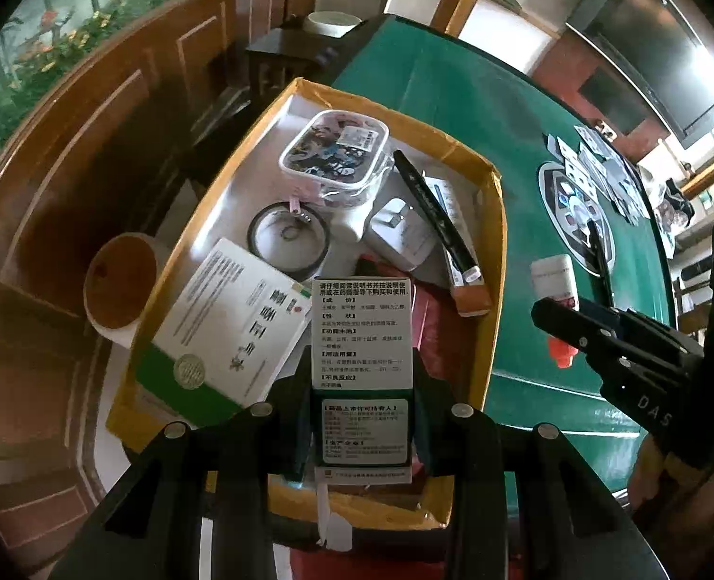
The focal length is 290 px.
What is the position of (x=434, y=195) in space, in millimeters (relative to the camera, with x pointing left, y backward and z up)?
(-68, -240, 82)

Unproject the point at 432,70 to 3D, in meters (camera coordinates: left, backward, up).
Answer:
(-0.122, -0.369, 0.360)

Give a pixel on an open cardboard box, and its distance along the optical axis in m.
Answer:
(498, 242), 0.224 m

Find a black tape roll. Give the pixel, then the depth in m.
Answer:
(287, 235), 0.212 m

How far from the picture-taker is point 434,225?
0.214 m

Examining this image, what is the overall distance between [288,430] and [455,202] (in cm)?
23.3

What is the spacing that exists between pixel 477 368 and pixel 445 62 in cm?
51.2

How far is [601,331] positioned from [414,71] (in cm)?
43.7

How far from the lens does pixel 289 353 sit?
0.155m

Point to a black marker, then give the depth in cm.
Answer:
(435, 213), 21.5 cm

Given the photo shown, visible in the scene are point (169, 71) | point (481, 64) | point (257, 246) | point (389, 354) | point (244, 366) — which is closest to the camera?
point (389, 354)

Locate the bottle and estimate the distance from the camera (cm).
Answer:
(553, 275), 14.2 cm

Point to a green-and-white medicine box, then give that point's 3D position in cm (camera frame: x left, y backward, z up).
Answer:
[363,347], at (-0.2, -9.6, -1.9)

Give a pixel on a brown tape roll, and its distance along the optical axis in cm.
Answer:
[121, 285], 53.3 cm

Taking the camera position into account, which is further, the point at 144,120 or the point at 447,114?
the point at 144,120

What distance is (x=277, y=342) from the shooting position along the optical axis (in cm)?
15.0

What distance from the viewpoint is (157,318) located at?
0.144 m

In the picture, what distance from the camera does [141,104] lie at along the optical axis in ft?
1.873

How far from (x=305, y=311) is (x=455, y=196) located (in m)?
0.194

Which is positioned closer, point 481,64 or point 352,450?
point 352,450

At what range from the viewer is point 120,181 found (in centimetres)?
63.9

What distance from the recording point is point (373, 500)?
15.7 cm

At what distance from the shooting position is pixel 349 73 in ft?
1.039
